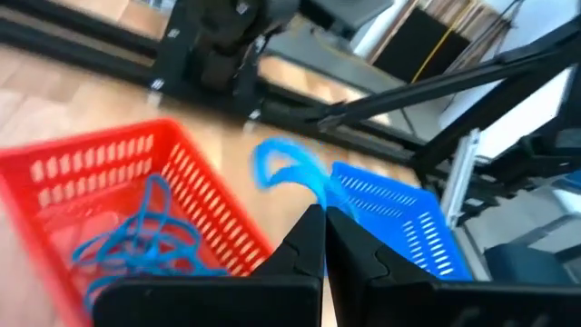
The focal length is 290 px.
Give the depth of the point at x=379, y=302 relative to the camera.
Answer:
55 mm
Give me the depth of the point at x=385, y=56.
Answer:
2919 mm
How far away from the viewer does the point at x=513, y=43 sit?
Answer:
2665 mm
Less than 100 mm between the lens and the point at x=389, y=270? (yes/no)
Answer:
yes
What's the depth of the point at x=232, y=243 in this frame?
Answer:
221 mm
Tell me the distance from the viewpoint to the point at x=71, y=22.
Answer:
325 mm
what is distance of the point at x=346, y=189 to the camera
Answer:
325 mm
